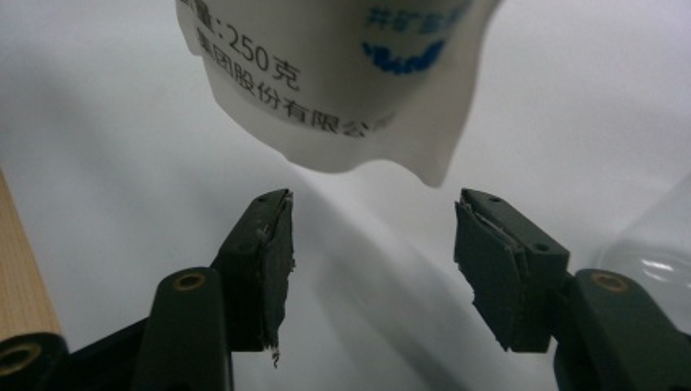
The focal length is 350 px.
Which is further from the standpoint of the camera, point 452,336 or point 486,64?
point 486,64

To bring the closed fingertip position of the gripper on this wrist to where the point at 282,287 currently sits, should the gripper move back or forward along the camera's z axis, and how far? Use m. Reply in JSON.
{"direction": "back", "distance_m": 0.031}

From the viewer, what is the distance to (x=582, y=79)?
0.599ft

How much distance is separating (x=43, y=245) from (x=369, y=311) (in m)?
0.13

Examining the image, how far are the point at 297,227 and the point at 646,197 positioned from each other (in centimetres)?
13.7

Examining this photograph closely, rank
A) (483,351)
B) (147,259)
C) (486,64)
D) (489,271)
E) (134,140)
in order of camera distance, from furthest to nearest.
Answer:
1. (486,64)
2. (134,140)
3. (147,259)
4. (483,351)
5. (489,271)

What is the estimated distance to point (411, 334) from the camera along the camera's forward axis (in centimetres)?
11.1

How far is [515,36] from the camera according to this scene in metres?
0.21

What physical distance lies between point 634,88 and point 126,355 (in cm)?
23.2

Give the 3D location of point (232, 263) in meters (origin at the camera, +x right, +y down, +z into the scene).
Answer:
(-0.021, 0.013, 0.068)

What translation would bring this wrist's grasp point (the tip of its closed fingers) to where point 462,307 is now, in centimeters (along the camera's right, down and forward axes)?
(3.0, 2.8, 0.3)

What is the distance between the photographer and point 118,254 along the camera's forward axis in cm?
13.1

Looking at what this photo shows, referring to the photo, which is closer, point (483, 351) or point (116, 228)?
point (483, 351)

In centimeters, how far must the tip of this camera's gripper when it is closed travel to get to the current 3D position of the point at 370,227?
2.3

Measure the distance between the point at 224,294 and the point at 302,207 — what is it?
7.5 cm

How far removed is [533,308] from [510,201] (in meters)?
0.08

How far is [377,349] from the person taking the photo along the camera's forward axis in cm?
10.8

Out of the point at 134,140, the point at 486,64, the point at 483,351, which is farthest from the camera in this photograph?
the point at 486,64

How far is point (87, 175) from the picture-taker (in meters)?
0.16

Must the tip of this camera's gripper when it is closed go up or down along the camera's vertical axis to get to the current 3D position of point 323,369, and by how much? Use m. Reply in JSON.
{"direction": "down", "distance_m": 0.043}

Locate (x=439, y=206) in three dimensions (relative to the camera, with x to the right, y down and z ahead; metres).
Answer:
(0.038, 0.004, 0.139)

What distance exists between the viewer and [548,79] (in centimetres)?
18.4

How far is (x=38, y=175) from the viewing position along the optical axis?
0.16 metres

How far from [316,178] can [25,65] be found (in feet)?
0.68

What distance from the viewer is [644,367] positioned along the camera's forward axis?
48 millimetres

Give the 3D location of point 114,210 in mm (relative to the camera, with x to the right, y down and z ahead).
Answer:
(-94, 6, 144)

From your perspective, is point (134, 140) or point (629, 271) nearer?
point (629, 271)
